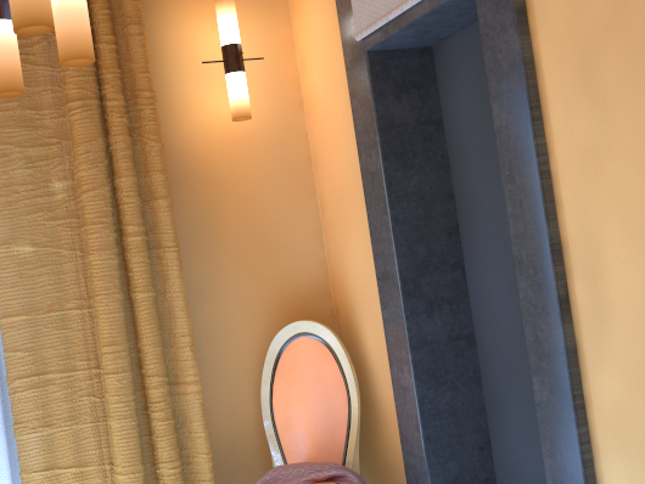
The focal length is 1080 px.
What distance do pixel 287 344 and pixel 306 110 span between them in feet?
3.54

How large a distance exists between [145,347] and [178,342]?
0.49 feet

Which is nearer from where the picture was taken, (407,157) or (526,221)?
(526,221)

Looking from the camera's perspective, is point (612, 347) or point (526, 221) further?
point (526, 221)

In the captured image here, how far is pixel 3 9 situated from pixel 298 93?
214 cm

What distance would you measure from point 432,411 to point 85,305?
146cm

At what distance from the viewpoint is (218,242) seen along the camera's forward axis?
4.74 meters

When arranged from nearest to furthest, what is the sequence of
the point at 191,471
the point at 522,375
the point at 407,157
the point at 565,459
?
the point at 565,459 → the point at 522,375 → the point at 407,157 → the point at 191,471

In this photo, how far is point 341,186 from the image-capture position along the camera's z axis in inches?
183

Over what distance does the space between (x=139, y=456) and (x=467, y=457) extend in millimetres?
1311

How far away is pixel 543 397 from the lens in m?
3.28

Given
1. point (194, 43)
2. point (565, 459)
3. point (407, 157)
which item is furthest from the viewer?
point (194, 43)

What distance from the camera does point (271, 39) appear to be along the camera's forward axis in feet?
16.1

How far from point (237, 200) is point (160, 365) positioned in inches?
33.4

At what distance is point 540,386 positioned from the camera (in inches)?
129

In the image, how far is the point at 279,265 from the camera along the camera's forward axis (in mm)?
4827

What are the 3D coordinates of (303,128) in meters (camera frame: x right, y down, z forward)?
(-0.09, -0.52, 4.92)

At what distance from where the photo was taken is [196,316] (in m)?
4.68

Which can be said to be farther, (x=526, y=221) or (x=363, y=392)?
(x=363, y=392)

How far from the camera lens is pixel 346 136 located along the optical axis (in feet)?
14.9

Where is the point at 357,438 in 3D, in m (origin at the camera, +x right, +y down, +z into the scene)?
(0.15, 0.83, 4.52)

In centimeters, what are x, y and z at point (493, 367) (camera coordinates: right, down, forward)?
(66, 48, 414)

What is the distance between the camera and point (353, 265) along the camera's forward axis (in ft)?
15.2
